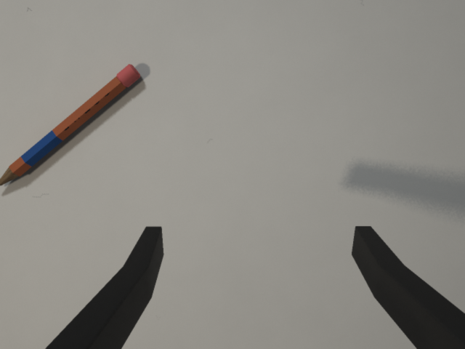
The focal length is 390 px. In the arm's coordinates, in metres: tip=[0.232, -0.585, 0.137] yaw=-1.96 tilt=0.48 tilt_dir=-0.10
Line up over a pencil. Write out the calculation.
Pencil: pixel (71, 123)
Going straight down, the gripper lands at: (269, 226)
Offset right in the picture ≈ -0.118 m
Offset up in the picture ≈ 0.062 m
Picture right, in the arm's axes = (cos(yaw), sin(yaw)) = (cos(-1.96), sin(-1.96)) = (-0.379, -0.925)
Picture up, in the arm's axes = (-sin(yaw), cos(yaw)) = (0.925, -0.379)
Move = offset right × picture right + offset up × picture up = -0.118 × (-0.379, -0.925) + 0.062 × (0.925, -0.379) = (0.102, 0.086) m
Goal = tip + move = (0.232, -0.585) + (0.102, 0.086) = (0.334, -0.499) m
Distance to move = √(0.102² + 0.086²) = 0.133 m
Lined up before moving (within 0.02 m)? 0.133 ≥ 0.02, so no
